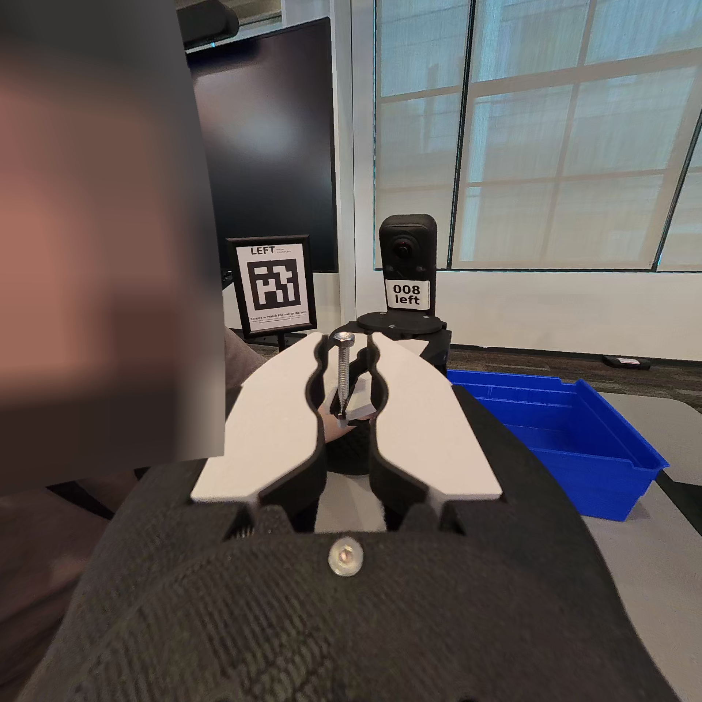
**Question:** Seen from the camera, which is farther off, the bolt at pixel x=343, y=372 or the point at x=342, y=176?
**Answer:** point at x=342, y=176

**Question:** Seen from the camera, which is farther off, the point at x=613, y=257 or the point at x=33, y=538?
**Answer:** point at x=613, y=257

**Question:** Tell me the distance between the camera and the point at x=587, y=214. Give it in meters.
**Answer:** 2.36

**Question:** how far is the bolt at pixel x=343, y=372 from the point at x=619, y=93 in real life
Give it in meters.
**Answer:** 3.27

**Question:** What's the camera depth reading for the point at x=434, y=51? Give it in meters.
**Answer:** 2.28

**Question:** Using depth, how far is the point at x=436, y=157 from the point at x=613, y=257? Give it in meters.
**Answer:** 1.67

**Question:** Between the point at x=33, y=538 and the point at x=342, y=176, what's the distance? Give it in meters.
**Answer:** 2.69

